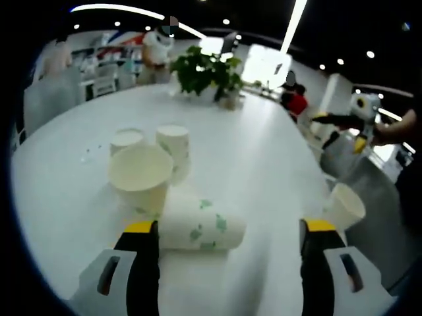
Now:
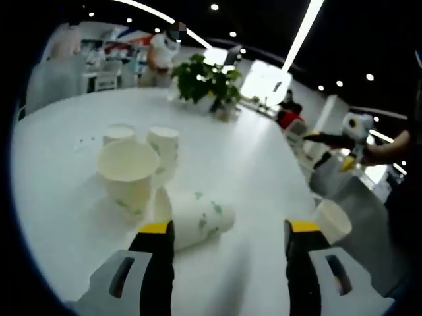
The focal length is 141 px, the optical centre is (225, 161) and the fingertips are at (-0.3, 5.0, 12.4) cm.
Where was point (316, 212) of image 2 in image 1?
[330, 197]
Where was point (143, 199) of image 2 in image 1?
[160, 203]
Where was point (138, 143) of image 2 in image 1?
[147, 147]
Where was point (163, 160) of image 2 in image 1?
[175, 160]
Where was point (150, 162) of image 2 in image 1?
[163, 166]
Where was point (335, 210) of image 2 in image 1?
[348, 194]
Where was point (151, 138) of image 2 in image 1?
[160, 139]
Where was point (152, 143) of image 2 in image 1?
[162, 144]
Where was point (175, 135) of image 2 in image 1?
[185, 133]
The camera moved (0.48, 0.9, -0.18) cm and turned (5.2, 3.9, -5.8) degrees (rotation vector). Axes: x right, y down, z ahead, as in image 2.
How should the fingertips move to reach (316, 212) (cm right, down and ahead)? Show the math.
Same point in image 1: (330, 197)
Lens distortion: too large to triangulate
Depth ≈ 16.8 cm
Right of the camera ≈ 13.6 cm
Down from the camera ≈ 7.5 cm
Offset = (right, down, depth) - fingertips = (13.6, 7.5, 16.8) - (-0.3, 5.0, 12.4) = (13.9, 2.5, 4.4) cm
Between the fingers? no
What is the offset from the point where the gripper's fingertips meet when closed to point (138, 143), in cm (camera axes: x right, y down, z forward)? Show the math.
Same point in image 1: (147, 147)
Lens distortion: too large to triangulate
Depth ≈ 15.2 cm
Right of the camera ≈ -11.0 cm
Down from the camera ≈ -2.3 cm
Offset = (right, down, depth) - fingertips = (-11.0, -2.3, 15.2) - (-0.3, 5.0, 12.4) = (-10.7, -7.3, 2.8) cm
Between the fingers? no
